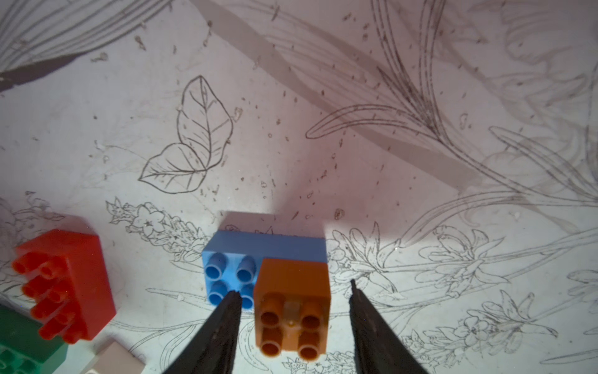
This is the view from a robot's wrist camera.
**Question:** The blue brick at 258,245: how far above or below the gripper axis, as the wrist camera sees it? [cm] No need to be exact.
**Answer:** up by 1

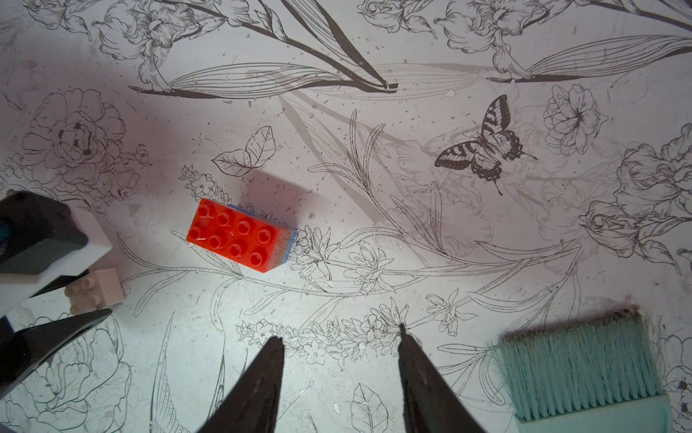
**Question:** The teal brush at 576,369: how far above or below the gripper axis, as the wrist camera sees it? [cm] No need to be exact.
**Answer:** down by 11

